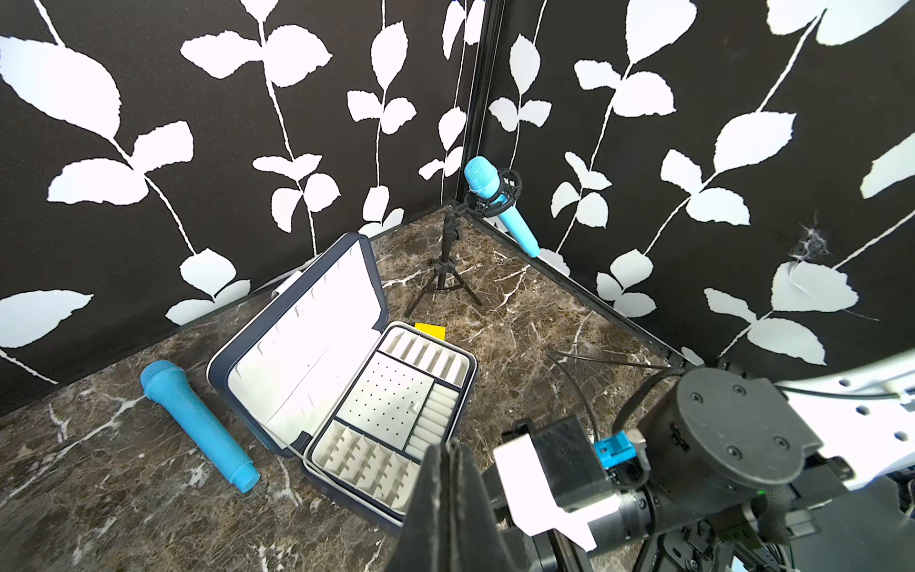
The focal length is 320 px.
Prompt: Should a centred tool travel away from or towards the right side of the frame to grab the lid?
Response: Away from

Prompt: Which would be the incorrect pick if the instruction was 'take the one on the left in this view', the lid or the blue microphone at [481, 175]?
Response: The blue microphone

